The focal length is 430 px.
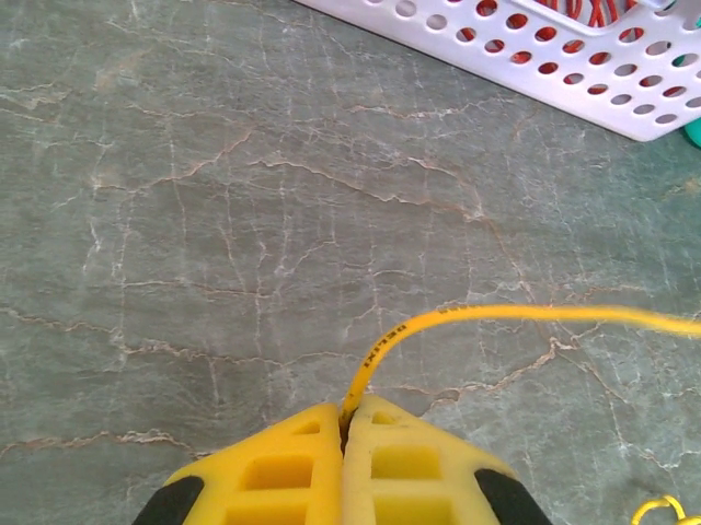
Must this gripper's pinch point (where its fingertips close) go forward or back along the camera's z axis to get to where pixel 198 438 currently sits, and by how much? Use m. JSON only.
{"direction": "forward", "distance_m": 0.042}

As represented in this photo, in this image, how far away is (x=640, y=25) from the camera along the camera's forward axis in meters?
0.17

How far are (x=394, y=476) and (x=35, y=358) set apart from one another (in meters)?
0.12

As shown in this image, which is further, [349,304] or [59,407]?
[349,304]

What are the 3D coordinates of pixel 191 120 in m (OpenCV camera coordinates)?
(-0.059, -0.055, 0.164)

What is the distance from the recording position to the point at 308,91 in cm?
18.4

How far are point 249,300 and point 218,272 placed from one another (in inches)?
0.57

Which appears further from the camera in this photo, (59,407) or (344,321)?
(344,321)

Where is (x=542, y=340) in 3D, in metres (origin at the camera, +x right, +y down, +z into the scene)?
(0.086, 0.034, 0.188)

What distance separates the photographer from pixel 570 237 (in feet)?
0.69

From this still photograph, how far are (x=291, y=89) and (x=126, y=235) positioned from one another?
0.295ft

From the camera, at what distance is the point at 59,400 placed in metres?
0.13

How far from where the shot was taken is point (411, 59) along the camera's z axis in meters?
0.21

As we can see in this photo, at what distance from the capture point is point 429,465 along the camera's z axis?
71 mm

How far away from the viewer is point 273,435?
74 mm

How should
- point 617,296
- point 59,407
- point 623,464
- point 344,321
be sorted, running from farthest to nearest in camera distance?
1. point 617,296
2. point 623,464
3. point 344,321
4. point 59,407

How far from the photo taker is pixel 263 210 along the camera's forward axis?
0.16m

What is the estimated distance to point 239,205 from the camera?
0.527 feet

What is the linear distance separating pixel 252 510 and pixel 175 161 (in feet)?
0.43

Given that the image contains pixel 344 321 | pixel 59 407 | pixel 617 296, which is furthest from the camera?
pixel 617 296

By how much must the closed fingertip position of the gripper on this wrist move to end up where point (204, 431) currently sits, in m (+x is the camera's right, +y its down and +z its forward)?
(-0.046, 0.019, 0.043)

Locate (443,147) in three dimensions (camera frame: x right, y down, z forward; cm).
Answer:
(4.5, -5.4, 19.9)

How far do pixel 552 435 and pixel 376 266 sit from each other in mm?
102

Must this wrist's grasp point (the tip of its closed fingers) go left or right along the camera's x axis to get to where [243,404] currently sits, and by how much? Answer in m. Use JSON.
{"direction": "left", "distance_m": 0.035}

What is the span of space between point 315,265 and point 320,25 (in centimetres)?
11.4

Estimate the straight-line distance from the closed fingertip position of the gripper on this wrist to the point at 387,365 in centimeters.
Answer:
7.0

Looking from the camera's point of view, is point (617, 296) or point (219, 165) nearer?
point (219, 165)
